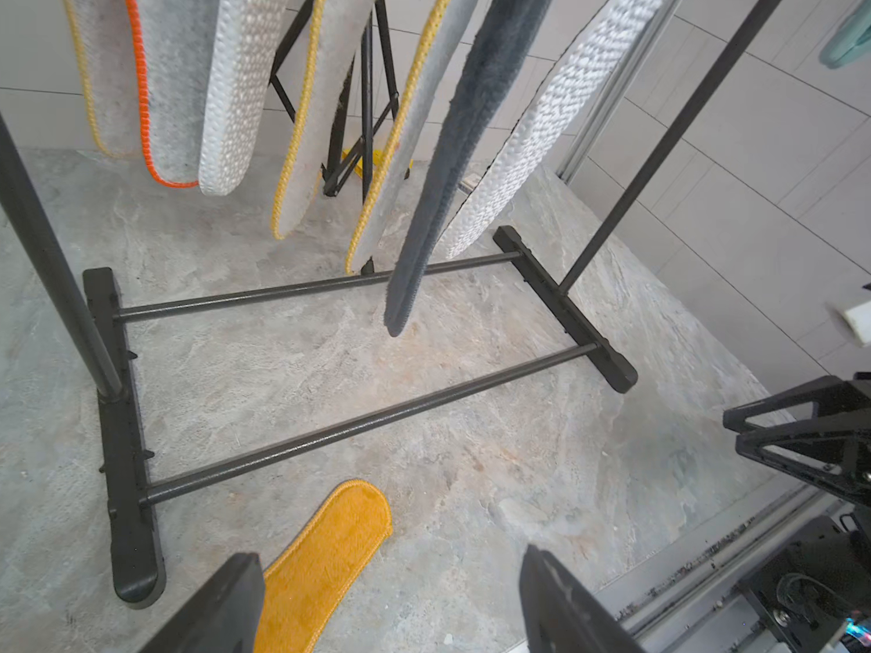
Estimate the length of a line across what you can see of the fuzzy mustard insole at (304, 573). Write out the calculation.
Actual size ≈ 5.7 cm
Opposite edges: (279, 557), (341, 598)
Apparent size = √((341 - 279)² + (598 - 557)²) = 74 px
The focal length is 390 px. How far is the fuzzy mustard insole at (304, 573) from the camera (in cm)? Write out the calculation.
Depth = focal length · actual size / apparent size = 390 · 5.7 / 74 = 30.0 cm
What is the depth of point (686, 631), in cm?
36.3
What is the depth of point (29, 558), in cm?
27.2
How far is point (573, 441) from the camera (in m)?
0.46
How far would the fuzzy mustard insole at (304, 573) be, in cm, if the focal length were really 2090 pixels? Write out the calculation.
Depth = focal length · actual size / apparent size = 2090 · 5.7 / 74 = 161.0 cm
